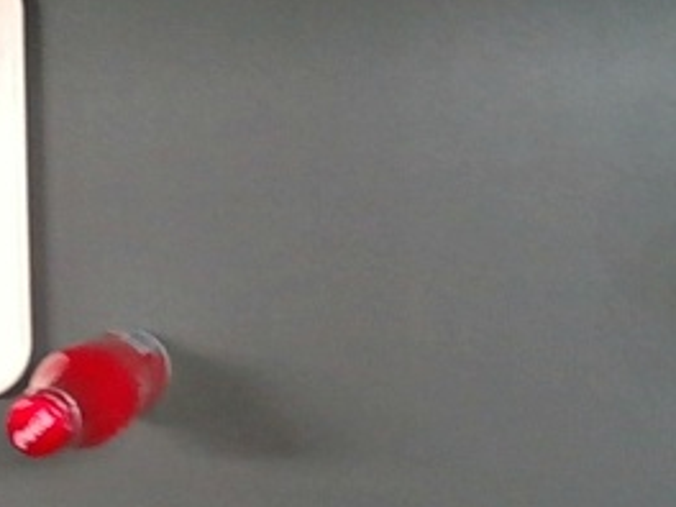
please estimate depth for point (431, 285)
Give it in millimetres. 593 millimetres
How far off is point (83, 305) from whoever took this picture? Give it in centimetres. 58 centimetres
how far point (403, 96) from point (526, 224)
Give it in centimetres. 10 centimetres
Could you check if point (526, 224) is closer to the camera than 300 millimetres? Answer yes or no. no
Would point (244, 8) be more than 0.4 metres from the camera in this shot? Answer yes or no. yes
